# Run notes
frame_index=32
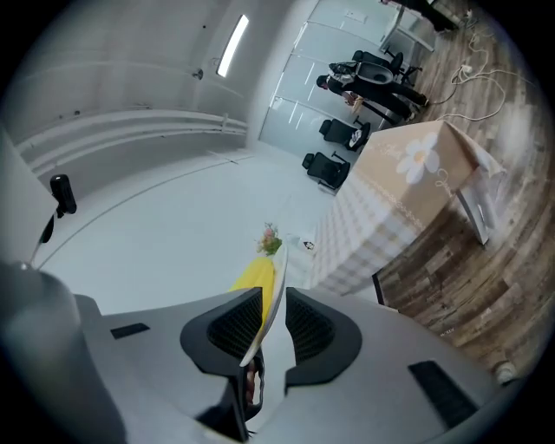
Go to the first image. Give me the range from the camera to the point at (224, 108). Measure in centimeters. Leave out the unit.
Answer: 252
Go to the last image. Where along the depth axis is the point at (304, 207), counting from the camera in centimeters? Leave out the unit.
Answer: 152
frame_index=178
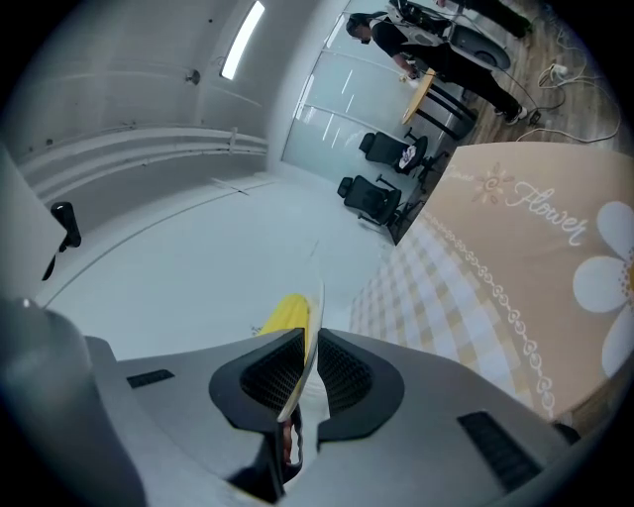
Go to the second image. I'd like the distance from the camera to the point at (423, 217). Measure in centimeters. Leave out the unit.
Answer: 43
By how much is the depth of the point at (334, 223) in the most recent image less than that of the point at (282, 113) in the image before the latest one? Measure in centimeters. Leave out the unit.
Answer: 63
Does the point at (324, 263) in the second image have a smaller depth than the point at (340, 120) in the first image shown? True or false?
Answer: true
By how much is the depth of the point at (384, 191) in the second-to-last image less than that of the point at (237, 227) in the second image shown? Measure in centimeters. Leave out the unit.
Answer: 70
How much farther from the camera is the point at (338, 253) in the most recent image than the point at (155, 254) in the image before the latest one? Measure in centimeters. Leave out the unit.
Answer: 72
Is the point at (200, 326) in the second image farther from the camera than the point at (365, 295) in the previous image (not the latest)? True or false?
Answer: false
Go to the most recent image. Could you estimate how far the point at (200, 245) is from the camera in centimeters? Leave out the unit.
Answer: 81
